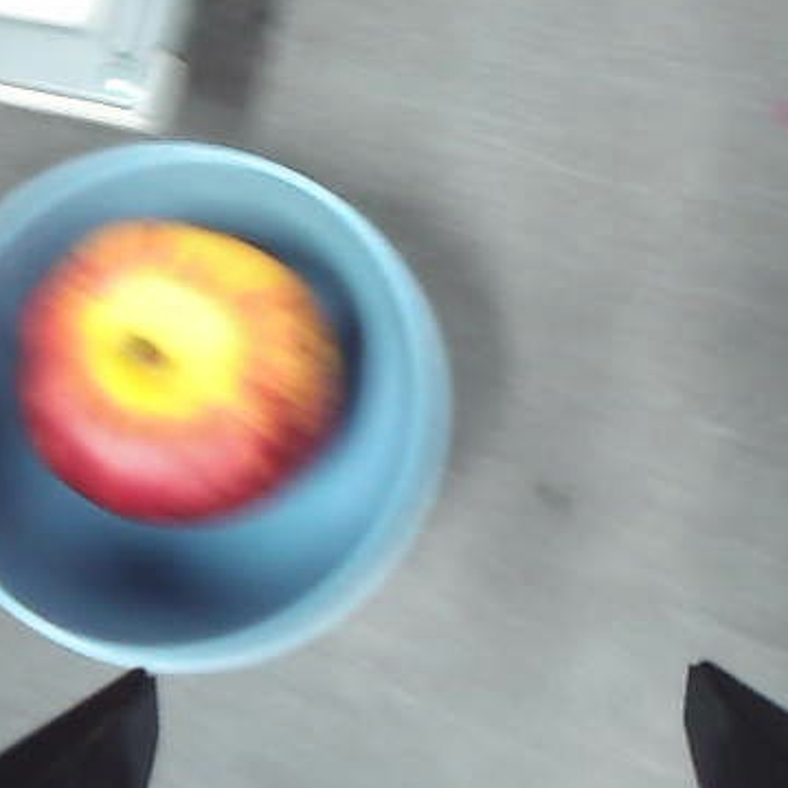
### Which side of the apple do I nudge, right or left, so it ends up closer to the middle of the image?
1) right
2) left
2

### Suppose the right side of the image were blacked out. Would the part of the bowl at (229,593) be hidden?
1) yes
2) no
2

